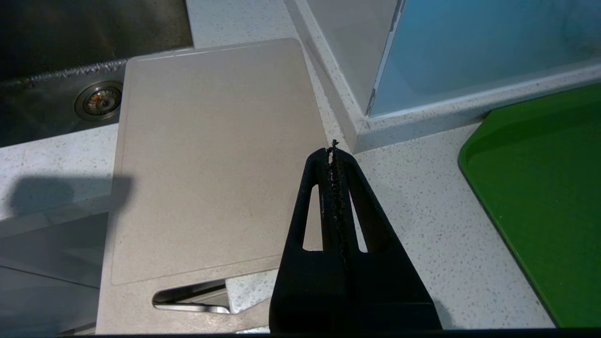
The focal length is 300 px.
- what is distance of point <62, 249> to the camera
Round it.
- 43 centimeters.
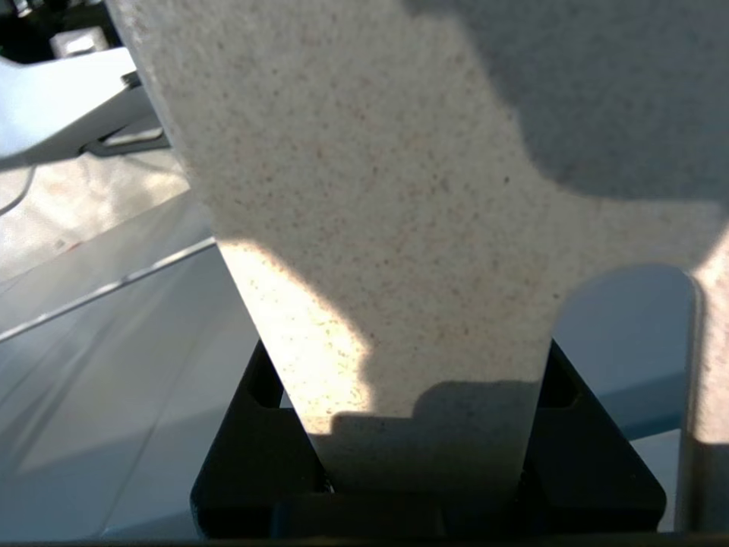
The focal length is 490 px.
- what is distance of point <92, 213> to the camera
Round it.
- 97 centimeters.
